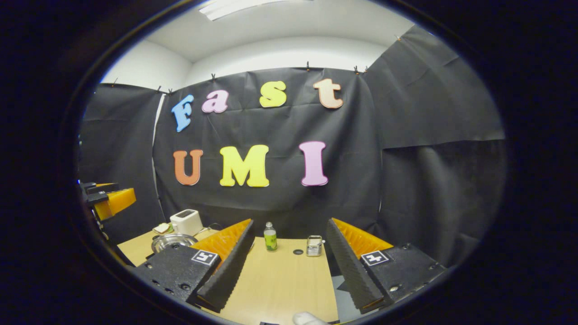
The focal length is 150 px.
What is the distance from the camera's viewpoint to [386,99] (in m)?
0.696

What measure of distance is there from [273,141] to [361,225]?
3.021ft

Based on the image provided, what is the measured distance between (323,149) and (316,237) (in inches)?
23.57

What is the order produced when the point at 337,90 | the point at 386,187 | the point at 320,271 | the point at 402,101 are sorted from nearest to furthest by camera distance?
the point at 320,271 → the point at 402,101 → the point at 386,187 → the point at 337,90

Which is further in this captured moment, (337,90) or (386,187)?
(337,90)

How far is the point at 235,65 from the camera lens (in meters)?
0.941

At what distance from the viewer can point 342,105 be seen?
2.918 feet

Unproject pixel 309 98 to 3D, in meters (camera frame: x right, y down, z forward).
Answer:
(0.136, -0.537, 0.905)

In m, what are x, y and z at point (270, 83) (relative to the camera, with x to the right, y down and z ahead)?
(-0.155, -0.712, 0.928)

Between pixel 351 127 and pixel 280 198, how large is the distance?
0.712 metres

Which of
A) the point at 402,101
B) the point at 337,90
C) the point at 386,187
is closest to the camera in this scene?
the point at 402,101

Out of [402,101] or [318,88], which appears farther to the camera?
[318,88]

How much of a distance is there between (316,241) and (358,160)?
2.024ft

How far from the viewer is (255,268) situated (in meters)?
0.496

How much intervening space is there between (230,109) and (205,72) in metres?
0.691

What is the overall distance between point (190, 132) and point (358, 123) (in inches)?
49.60

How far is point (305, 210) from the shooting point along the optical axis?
899 mm

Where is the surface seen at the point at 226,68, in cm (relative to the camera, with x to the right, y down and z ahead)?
(-59.0, -102.8, 94.4)

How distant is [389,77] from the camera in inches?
23.41

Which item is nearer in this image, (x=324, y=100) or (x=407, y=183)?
(x=407, y=183)

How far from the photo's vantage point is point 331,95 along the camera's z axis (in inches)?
35.27

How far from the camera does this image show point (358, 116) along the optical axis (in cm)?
87.8

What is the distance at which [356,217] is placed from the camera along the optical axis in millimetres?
872
